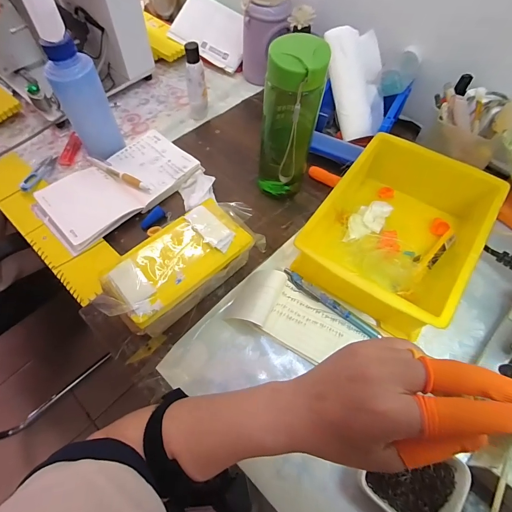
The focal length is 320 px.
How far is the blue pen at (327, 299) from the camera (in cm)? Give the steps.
Opposite edges: (284, 272), (380, 337)
Actual size parallel to the image plane: about 14.4 cm
Apparent size = sqrt((380 - 284)^2 + (337 - 272)^2) = 116 px
Depth = focal length * actual size / apparent size = 320 * 14.4 / 116 = 39.7 cm
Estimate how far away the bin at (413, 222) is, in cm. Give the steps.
Opposite edges: (457, 161), (381, 330)
Actual size parallel to the image plane: about 24.3 cm
Apparent size = sqrt((457 - 381)^2 + (330 - 161)^2) = 185 px
Depth = focal length * actual size / apparent size = 320 * 24.3 / 185 = 42.0 cm
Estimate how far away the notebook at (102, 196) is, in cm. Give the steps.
Opposite edges: (50, 229), (178, 147)
Actual size parallel to the image plane: about 24.0 cm
Apparent size = sqrt((178 - 50)^2 + (229 - 147)^2) = 152 px
Depth = focal length * actual size / apparent size = 320 * 24.0 / 152 = 50.5 cm
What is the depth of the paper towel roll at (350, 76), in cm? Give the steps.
Opposite edges: (346, 25), (362, 138)
Actual size parallel to the image plane: about 18.2 cm
Apparent size = sqrt((362 - 346)^2 + (138 - 25)^2) = 114 px
Depth = focal length * actual size / apparent size = 320 * 18.2 / 114 = 51.1 cm
